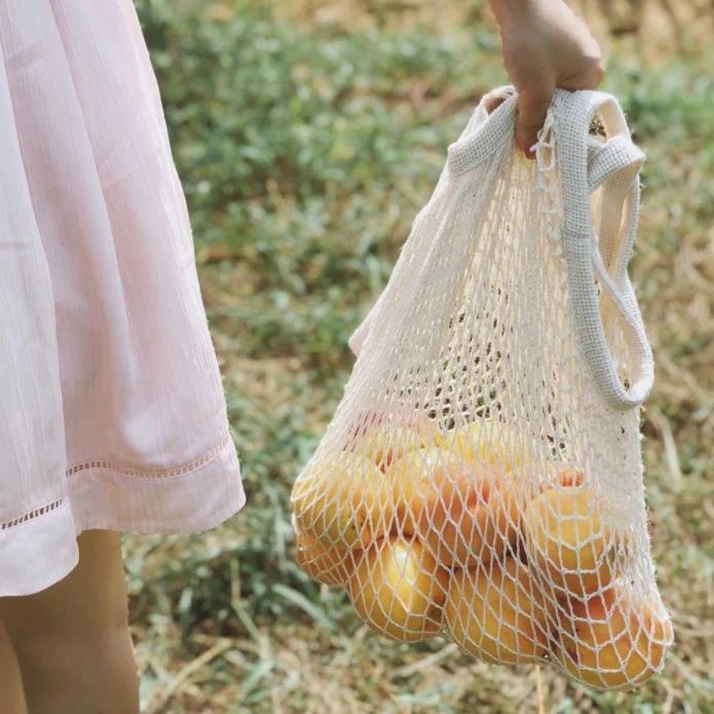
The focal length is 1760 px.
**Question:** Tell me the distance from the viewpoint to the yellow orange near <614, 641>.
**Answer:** 1.19 meters

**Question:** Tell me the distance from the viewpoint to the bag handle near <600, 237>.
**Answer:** 1.21 meters

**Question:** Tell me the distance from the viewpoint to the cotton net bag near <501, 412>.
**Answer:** 1.23 meters

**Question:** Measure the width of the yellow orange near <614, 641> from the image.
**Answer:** 0.08 meters

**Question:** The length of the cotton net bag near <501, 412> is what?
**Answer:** 0.39 meters

